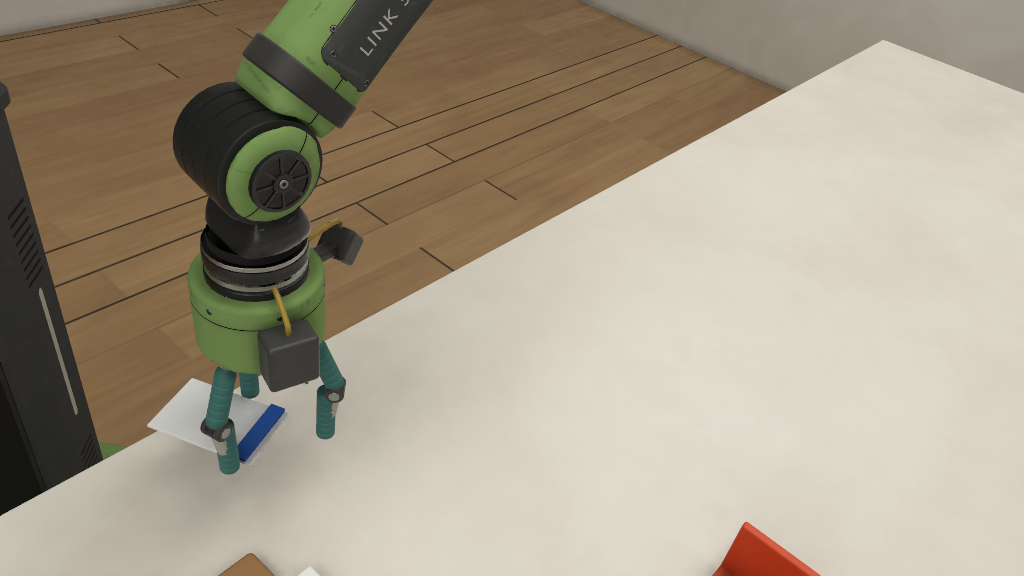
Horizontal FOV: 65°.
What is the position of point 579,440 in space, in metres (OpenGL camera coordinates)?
(0.059, -0.134, -0.705)

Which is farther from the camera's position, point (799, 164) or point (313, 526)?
point (799, 164)

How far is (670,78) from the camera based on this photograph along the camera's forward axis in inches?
127.17

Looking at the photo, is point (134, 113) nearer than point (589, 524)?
No

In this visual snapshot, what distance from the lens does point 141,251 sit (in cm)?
195.3

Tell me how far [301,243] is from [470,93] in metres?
2.470

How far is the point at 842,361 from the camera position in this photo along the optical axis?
33.05 inches

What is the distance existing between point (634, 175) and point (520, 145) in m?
1.585

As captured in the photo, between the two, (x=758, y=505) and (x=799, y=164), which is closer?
(x=758, y=505)

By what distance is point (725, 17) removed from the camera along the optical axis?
333.8 cm

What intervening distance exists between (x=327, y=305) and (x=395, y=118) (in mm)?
967

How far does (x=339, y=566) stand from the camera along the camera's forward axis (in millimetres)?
580

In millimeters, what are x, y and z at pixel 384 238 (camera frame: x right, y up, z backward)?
(-340, 132, -2132)

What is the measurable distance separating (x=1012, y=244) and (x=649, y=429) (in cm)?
68.1

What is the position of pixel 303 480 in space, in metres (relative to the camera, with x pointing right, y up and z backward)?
(-0.165, -0.152, -0.633)

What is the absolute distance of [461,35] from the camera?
327.0cm

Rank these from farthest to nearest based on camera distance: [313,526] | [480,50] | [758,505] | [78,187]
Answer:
[480,50]
[78,187]
[758,505]
[313,526]

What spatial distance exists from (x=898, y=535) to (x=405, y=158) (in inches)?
78.72

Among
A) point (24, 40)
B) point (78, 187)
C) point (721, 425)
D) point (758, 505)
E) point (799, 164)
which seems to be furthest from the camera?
point (24, 40)

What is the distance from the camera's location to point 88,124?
7.742 feet

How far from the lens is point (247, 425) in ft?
1.957

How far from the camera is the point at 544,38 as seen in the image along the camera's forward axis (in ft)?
11.057

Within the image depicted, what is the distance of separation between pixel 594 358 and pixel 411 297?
7.75 inches
